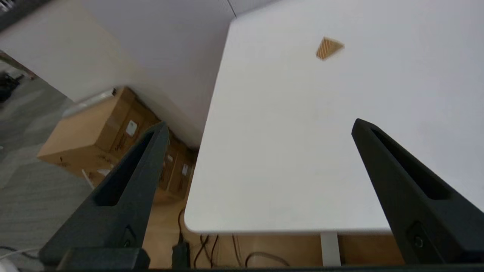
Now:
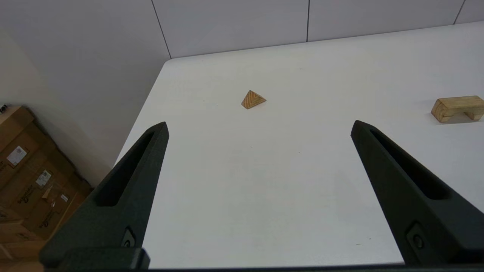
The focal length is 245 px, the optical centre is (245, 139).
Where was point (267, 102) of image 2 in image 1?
[345, 50]
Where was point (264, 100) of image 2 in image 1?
[342, 47]
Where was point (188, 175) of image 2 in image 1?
[268, 139]
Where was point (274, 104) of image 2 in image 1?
[353, 50]
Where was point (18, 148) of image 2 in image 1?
[131, 122]
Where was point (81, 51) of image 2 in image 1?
[157, 30]
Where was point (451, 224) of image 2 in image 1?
on the gripper
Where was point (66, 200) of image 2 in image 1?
[172, 159]
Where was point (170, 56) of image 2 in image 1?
[234, 13]
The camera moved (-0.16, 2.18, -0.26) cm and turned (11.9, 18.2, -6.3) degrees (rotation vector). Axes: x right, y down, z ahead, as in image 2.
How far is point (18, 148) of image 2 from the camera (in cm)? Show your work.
In image 1: (131, 122)
Lens distortion: small
Corrected for the turn = (131, 122) rotated by (-11.9, -18.2, 6.3) degrees = (15, 155)
Disparity in y = 155 - 148 = 7 px, too small to triangulate
Estimated depth ≈ 84.3 cm
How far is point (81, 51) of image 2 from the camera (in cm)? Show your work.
In image 1: (157, 30)
Lens distortion: small
Corrected for the turn = (157, 30) rotated by (-11.9, -18.2, 6.3) degrees = (78, 60)
Disparity in y = 60 - 51 = 9 px, too small to triangulate
Estimated depth ≈ 69.3 cm
